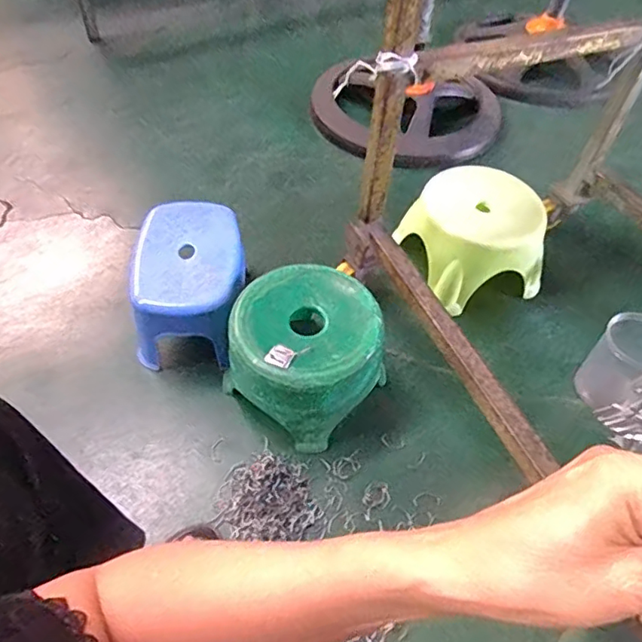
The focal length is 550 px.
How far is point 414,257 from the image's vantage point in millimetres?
1044

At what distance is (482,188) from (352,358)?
0.485 m

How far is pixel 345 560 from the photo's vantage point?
24.8cm

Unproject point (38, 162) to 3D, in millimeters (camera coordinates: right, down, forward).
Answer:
(-612, -344, 1197)

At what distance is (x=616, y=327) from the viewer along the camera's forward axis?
82.8 cm

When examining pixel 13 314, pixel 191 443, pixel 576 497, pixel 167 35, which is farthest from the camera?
pixel 167 35

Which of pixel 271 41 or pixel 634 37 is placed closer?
pixel 634 37

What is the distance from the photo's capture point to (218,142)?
1331mm

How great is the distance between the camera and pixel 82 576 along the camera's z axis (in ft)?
1.008

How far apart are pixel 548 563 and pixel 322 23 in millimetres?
1892

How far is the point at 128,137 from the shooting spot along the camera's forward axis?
129.6 centimetres

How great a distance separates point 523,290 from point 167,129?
0.907 meters

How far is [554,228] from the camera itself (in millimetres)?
1145

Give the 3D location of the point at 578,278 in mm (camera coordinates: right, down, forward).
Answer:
(500, -83, 1073)

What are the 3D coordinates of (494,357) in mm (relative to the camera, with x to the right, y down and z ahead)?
(292, 61, 928)

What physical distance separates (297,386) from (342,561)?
18.23 inches

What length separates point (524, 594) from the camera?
20.4 cm

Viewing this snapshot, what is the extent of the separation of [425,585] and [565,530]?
6.0cm

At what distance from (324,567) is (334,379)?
467 mm

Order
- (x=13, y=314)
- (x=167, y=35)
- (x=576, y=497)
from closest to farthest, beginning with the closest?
(x=576, y=497) → (x=13, y=314) → (x=167, y=35)

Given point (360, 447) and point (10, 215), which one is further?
point (10, 215)

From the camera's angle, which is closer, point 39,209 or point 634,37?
point 634,37

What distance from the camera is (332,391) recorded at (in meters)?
0.722
